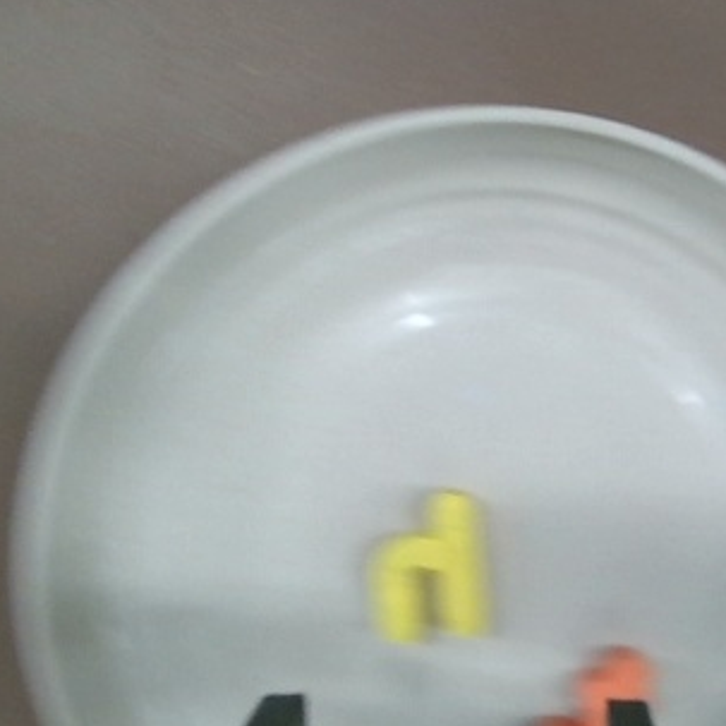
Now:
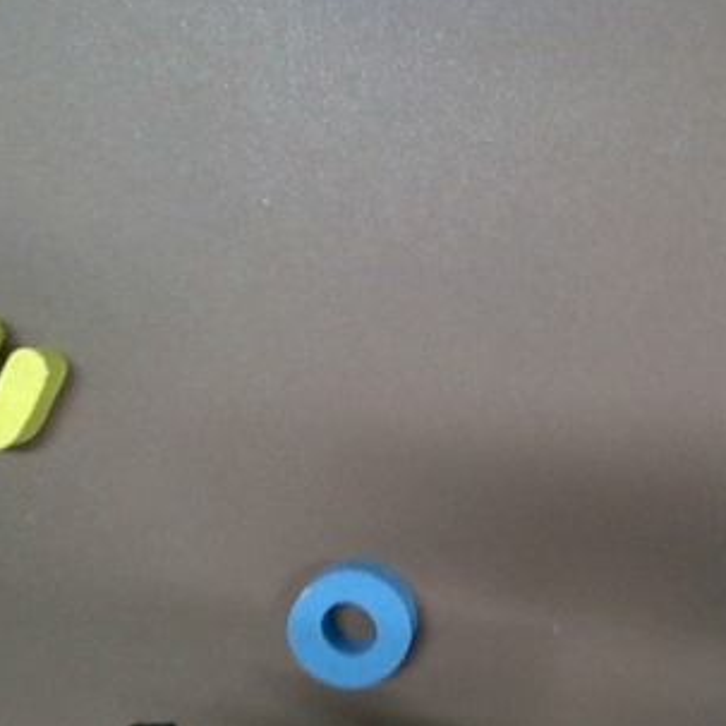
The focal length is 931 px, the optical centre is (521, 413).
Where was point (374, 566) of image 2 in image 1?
out of view
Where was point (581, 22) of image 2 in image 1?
out of view
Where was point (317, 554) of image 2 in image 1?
out of view
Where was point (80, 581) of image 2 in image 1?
out of view
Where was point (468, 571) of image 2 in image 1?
out of view
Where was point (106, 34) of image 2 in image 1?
out of view
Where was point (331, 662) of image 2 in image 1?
out of view
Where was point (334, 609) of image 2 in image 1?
out of view
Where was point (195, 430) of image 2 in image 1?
out of view
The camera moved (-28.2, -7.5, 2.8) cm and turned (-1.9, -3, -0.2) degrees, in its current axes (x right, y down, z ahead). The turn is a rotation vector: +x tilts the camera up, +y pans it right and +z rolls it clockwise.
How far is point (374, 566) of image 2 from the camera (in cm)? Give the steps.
Same point in image 1: out of view, so can't triangulate
Depth by eye ≈ 18.9 cm
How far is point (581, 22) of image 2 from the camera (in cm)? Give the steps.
Same point in image 1: out of view, so can't triangulate
Depth by eye ≈ 17.8 cm
